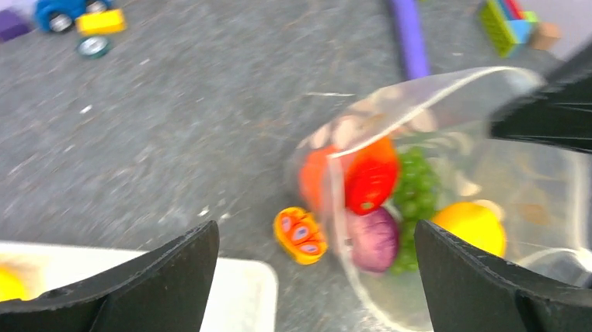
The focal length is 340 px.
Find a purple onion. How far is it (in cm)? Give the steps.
Location: (372, 228)
Edges: (352, 244), (398, 237)
Span in pixels = sqrt((398 - 352)^2 + (244 - 237)^2) = 47 px
Real span: about 4.4 cm
Depth = focal length * real span / span in pixels = 340 * 4.4 / 47 = 31.8 cm
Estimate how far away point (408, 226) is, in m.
0.34
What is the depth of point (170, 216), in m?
0.38
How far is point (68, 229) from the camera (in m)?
0.36
